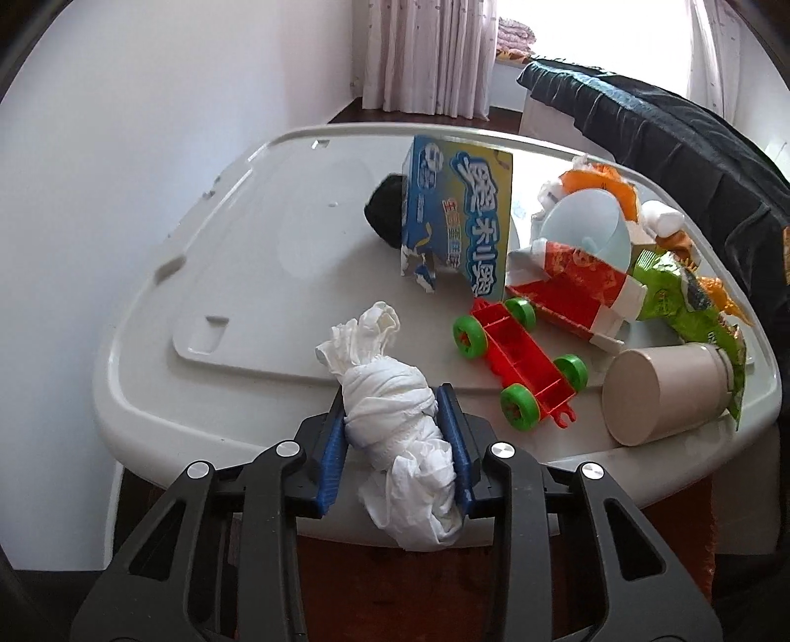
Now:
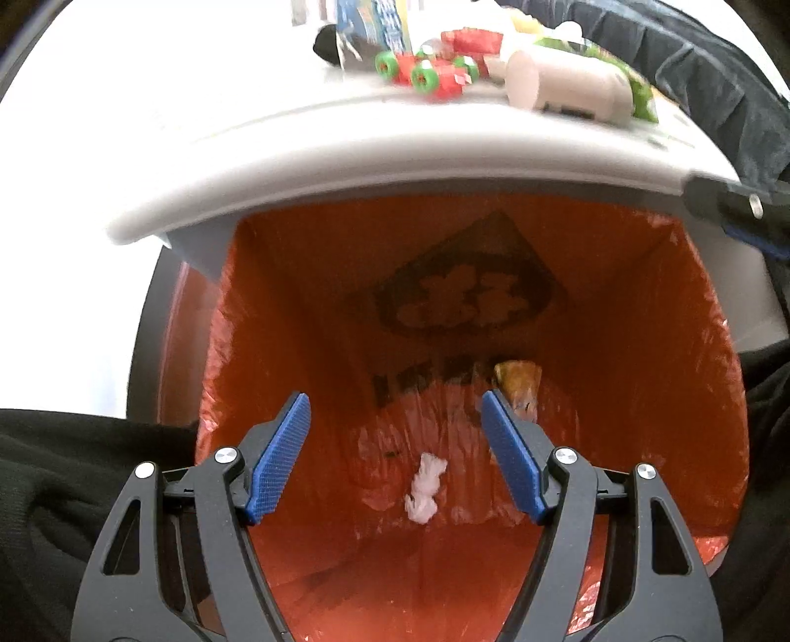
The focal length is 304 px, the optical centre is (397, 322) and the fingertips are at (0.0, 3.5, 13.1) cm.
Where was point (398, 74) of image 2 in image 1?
[483, 357]
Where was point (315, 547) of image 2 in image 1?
out of view
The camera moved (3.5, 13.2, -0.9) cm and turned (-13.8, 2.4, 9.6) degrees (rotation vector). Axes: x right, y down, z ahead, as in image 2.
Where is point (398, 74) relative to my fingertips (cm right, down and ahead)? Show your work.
Same point in image 1: (483, 357)
Lens distortion: too large to triangulate
Estimated depth ≈ 14.7 cm
Right of the camera ≈ 0.1 cm
Down from the camera ≈ -15.9 cm
Offset = (right, down, depth) - fingertips = (0.1, -15.9, 14.7) - (0.0, 3.5, 13.1) = (0.1, -19.4, 1.6) cm
Is that point where the fingertips would close? no
